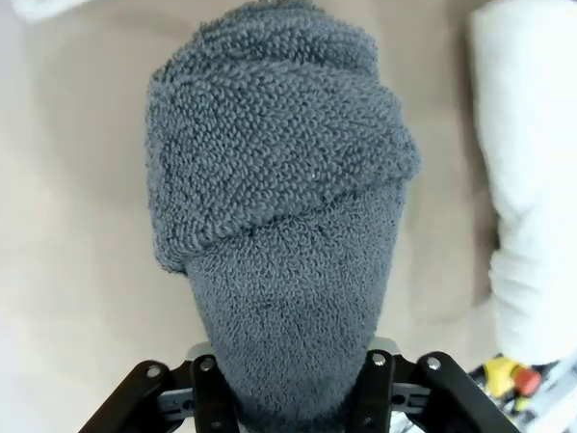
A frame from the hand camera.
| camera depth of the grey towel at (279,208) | 7.7 centimetres |
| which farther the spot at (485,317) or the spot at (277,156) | the spot at (485,317) |
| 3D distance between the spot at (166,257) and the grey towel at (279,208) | 3.1 centimetres |
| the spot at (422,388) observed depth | 9.2 centimetres |
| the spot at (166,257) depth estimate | 8.3 centimetres |
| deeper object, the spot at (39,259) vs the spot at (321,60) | the spot at (39,259) |
